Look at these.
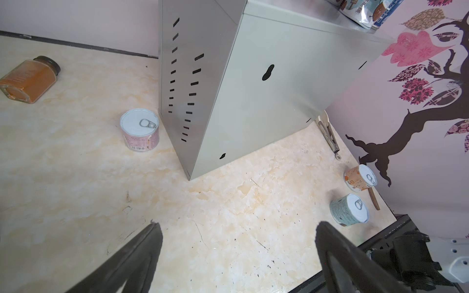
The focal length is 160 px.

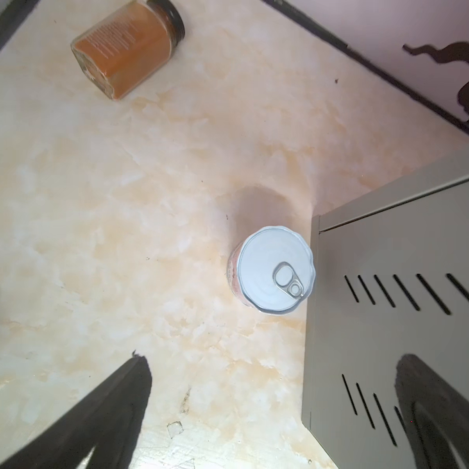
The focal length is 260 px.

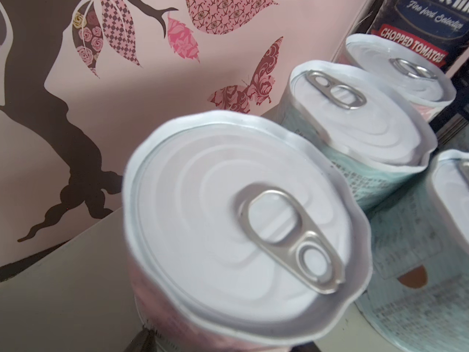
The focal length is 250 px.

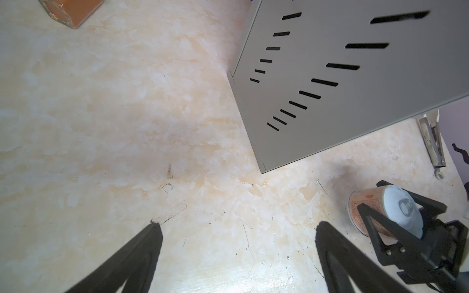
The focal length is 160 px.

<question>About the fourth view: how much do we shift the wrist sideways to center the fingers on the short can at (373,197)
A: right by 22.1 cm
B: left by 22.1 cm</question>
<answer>A</answer>
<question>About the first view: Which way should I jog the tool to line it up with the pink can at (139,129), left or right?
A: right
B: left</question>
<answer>B</answer>
